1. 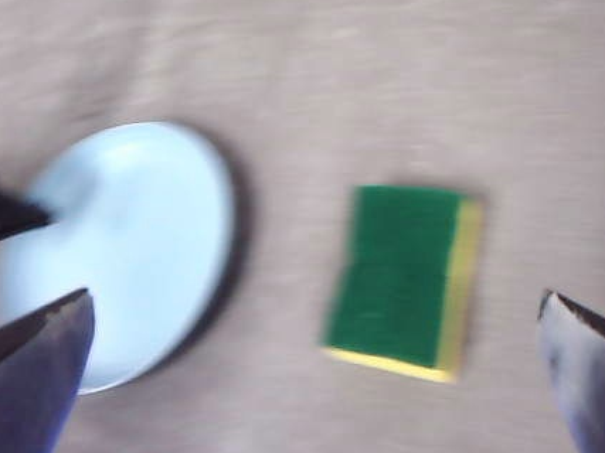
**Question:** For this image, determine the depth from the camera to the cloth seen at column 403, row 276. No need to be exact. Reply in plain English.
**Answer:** In camera coordinates, the cloth seen at column 403, row 276 has a depth of 356 millimetres.

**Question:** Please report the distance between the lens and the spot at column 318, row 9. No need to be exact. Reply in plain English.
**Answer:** The spot at column 318, row 9 sits 491 millimetres from the camera.

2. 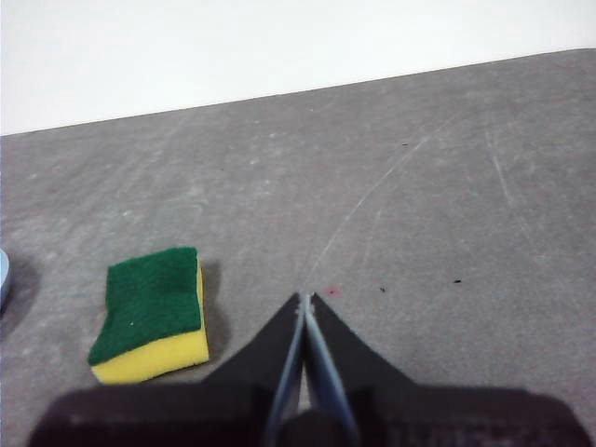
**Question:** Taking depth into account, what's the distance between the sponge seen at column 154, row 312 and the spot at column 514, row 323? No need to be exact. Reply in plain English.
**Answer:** Straight-line distance, the sponge seen at column 154, row 312 to the spot at column 514, row 323: 229 millimetres.

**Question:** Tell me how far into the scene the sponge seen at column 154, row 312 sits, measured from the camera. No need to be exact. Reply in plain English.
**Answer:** The sponge seen at column 154, row 312 sits 274 millimetres from the camera.

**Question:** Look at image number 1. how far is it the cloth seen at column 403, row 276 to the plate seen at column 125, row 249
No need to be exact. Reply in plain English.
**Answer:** The segment joining the cloth seen at column 403, row 276 and the plate seen at column 125, row 249 has a length of 225 millimetres.

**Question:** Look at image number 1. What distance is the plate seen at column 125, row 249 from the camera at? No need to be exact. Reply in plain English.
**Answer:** The distance from the camera to the plate seen at column 125, row 249 is 481 millimetres.

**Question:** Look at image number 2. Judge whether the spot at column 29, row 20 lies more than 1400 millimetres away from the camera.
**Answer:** no

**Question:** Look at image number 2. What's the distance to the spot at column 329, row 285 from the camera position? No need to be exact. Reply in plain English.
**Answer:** The spot at column 329, row 285 lies at roughly 319 millimetres from the camera.

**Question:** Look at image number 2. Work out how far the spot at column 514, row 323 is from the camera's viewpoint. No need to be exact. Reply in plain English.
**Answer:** Seen from the camera, the spot at column 514, row 323 lies at a depth of 263 millimetres.

